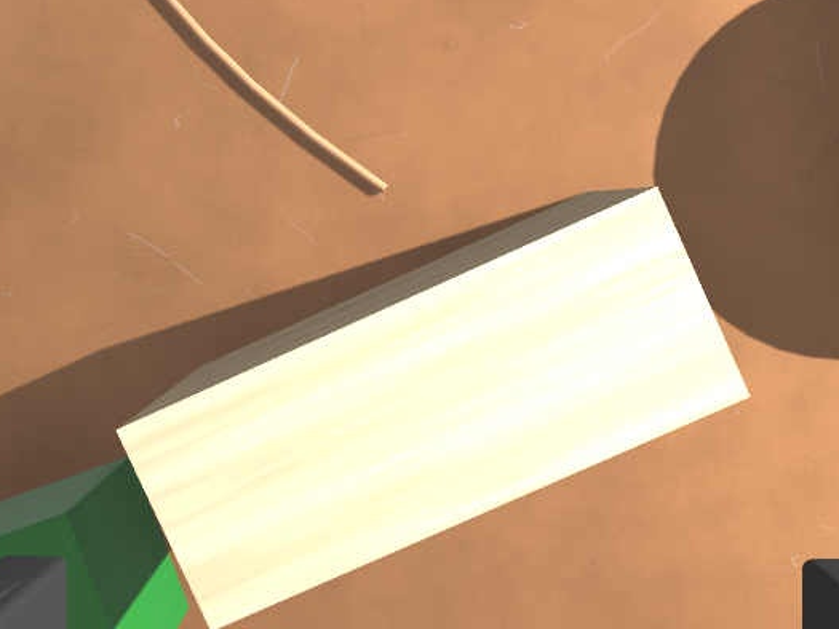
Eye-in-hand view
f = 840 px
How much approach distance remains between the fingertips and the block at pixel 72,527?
That'd be 0.108 m.
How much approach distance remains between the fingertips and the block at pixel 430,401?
That'd be 0.081 m.
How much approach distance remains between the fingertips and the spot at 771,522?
That'd be 0.164 m.
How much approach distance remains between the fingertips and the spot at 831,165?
That'd be 0.159 m.
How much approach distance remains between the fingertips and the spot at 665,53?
That'd be 0.158 m.
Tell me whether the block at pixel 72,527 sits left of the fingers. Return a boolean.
true
